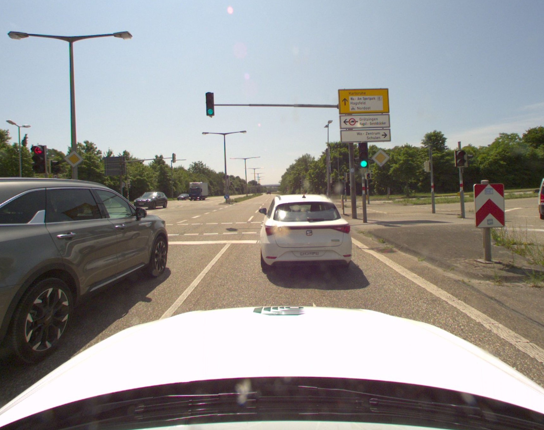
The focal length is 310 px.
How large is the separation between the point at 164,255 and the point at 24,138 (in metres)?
65.9

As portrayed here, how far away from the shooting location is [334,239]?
5.16 metres

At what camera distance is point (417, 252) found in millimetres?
6811

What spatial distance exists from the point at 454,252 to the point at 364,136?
1001 centimetres

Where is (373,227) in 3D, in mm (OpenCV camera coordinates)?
(3826, 452, 11680)

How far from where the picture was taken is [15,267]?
262 centimetres

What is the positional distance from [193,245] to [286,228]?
4660mm

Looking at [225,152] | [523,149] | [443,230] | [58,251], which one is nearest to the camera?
[58,251]

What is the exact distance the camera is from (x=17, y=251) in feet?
8.73

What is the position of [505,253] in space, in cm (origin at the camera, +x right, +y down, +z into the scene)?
(471, 74, 625)

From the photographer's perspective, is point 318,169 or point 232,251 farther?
point 318,169

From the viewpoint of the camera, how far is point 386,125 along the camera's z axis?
50.0 feet

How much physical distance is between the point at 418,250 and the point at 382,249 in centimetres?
98

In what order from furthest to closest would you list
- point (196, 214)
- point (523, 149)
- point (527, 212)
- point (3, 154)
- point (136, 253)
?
1. point (523, 149)
2. point (3, 154)
3. point (196, 214)
4. point (527, 212)
5. point (136, 253)

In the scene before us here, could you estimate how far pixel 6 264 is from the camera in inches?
104

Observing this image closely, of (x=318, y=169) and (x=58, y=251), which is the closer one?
(x=58, y=251)

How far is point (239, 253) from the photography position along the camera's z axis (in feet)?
25.7

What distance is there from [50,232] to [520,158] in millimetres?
70508

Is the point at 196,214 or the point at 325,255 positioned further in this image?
the point at 196,214

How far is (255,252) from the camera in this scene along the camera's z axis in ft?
26.1

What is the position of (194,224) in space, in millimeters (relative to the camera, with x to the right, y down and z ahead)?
(-3673, 429, 14713)

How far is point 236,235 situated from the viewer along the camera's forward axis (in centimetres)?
1075

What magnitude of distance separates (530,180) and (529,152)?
4856mm
